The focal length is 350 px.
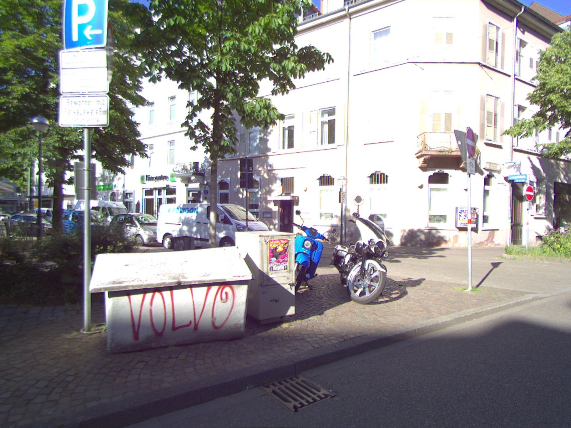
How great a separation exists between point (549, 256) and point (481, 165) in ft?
23.0

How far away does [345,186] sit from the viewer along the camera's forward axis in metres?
20.9

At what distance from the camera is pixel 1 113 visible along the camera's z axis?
1544 centimetres

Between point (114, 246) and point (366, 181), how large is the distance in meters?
16.6

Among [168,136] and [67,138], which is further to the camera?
[168,136]

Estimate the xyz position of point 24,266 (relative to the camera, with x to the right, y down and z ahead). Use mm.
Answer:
(-4331, 842, 5675)

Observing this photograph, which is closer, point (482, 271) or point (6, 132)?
point (482, 271)

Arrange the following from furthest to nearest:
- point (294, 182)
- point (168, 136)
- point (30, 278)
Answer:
point (168, 136) > point (294, 182) > point (30, 278)

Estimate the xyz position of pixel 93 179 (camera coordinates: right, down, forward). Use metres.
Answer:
(-20.51, -3.51, 36.91)

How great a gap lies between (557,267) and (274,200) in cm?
1592

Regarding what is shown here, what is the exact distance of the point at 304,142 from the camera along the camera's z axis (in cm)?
2256

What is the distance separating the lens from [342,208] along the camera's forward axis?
20951mm

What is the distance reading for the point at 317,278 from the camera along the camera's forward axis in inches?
295

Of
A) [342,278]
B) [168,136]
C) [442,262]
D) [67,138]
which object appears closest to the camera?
[342,278]

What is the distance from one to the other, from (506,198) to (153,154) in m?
27.2

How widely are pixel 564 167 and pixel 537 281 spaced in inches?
872

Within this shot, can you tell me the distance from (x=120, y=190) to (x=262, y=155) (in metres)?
17.8

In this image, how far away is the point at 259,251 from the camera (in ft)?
14.0

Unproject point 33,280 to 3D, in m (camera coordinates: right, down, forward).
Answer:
(-4.06, 1.04, 5.52)

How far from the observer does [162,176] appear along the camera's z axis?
30501 millimetres

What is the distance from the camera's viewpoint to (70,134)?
12.7 meters

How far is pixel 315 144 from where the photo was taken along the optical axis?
2211cm

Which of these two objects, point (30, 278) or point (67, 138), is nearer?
point (30, 278)
